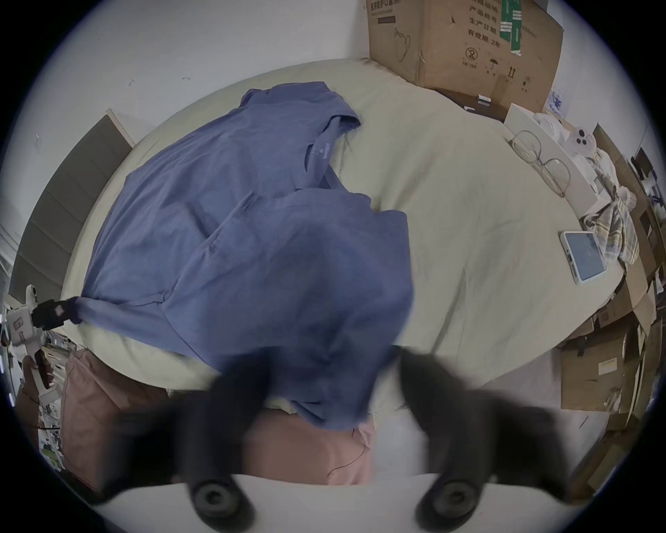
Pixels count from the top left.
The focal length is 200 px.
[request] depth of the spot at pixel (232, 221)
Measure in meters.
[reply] It's roughly 0.217 meters from the lens.
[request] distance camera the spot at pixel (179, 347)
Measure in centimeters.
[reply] Maybe 18.3 centimeters.
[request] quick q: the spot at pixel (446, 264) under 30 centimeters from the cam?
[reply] Yes
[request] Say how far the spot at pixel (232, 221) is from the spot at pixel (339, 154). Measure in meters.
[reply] Roughly 0.152 meters.
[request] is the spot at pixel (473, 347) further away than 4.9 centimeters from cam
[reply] Yes
